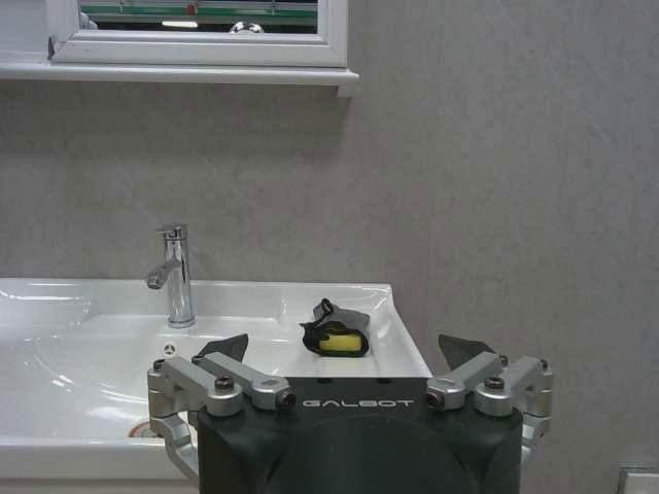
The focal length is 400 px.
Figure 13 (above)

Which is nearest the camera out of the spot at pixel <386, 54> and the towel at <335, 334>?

the towel at <335, 334>

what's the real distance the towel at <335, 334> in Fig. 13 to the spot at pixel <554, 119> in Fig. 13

roughly 59.5 cm

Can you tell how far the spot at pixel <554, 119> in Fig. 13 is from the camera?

roughly 77.6 cm

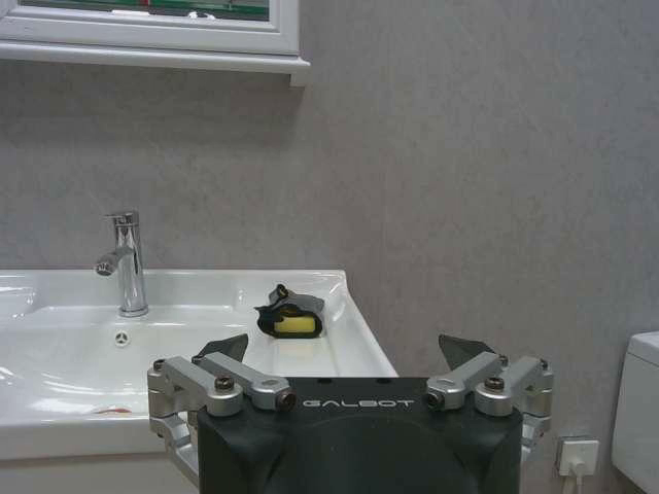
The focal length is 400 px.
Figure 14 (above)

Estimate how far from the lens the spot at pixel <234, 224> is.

roughly 80.9 cm

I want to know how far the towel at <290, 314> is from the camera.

roughly 64.8 cm

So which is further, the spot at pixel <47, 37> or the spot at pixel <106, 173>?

the spot at pixel <106, 173>

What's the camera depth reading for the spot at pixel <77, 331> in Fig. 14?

roughly 68.6 cm

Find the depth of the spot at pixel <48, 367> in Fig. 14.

roughly 66.4 cm

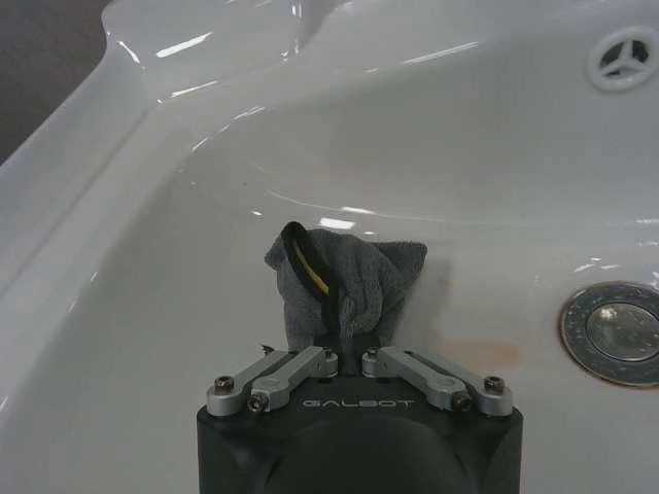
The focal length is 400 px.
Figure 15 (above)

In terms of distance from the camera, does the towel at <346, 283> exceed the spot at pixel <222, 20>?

nope

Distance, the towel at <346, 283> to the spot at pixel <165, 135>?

roughly 20.6 cm

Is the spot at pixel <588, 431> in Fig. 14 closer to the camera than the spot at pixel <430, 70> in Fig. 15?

nope

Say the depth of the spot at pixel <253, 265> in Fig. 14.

roughly 82.6 cm

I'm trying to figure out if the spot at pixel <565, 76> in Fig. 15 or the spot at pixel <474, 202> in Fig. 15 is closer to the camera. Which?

the spot at pixel <565, 76> in Fig. 15

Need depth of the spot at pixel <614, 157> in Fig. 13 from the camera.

roughly 78.8 cm

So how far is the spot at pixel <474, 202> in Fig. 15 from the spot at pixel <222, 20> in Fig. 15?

roughly 23.7 cm

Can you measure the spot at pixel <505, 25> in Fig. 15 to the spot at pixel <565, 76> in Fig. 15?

roughly 4.1 cm

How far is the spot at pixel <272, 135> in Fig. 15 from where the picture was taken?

roughly 28.1 cm

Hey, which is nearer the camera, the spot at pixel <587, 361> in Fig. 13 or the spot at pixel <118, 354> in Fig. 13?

the spot at pixel <118, 354> in Fig. 13

